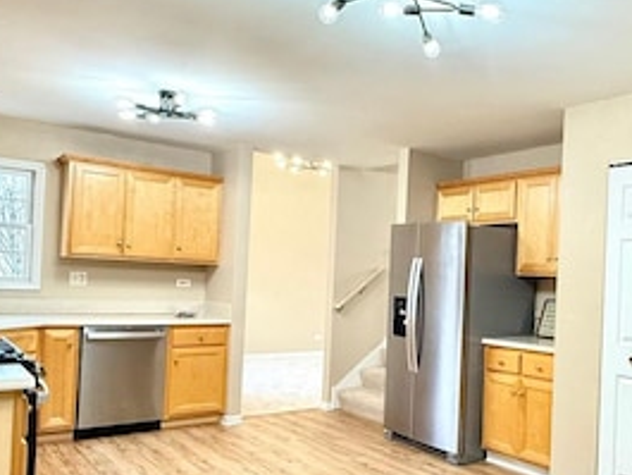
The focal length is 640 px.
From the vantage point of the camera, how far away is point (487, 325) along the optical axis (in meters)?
4.58

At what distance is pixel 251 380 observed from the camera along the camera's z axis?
7.83 meters

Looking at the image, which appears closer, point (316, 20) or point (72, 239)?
point (316, 20)

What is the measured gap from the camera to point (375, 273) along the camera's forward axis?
670 centimetres

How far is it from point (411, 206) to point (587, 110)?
6.96 feet

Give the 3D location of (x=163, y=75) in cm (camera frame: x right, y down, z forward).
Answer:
(-82, -92, 405)

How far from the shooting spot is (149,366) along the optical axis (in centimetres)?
542

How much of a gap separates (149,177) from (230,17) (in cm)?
302

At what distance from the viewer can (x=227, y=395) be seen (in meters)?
5.68

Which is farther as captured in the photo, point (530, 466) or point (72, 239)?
point (72, 239)

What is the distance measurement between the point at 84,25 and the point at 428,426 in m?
3.31

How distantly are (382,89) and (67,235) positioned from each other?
302 centimetres

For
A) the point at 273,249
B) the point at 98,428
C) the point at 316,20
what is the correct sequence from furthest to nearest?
the point at 273,249 → the point at 98,428 → the point at 316,20

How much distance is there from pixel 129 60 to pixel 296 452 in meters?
2.79

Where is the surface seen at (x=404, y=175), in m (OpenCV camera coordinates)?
(0.80, -0.54, 5.62)

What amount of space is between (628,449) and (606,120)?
191 centimetres

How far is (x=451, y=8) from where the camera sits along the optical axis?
91.1 inches

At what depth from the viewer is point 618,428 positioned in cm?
330

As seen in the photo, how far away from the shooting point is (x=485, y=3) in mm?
2496

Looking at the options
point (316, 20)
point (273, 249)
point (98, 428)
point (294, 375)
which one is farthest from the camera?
point (273, 249)

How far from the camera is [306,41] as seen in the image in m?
3.21

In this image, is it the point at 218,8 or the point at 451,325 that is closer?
the point at 218,8

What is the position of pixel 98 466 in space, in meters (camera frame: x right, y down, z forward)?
(-1.35, 1.50, 4.49)
